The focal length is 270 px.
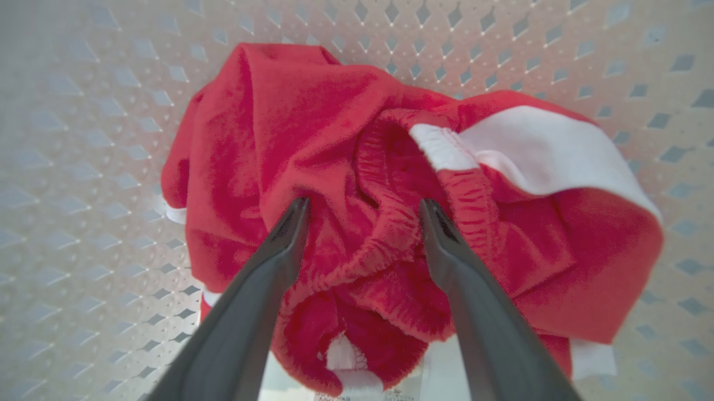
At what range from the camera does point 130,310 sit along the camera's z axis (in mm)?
182

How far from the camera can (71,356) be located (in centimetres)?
18.6

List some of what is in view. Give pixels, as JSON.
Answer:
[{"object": "clothing", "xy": [313, 128]}, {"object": "perforated basket floor", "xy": [83, 167]}]

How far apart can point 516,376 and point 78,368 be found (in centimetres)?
28.4

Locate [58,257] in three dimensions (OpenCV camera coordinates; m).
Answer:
(-0.232, 0.051, 0.200)

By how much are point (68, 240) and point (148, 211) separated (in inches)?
3.11

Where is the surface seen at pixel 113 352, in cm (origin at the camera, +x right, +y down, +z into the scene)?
(-17.1, 11.3, 18.2)

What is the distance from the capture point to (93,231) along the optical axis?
0.644 ft

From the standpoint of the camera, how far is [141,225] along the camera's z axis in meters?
0.189

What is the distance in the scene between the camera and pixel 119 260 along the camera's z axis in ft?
0.629

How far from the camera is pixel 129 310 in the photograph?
18.3cm

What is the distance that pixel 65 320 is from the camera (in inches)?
7.54

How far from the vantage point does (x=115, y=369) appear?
18.1 cm
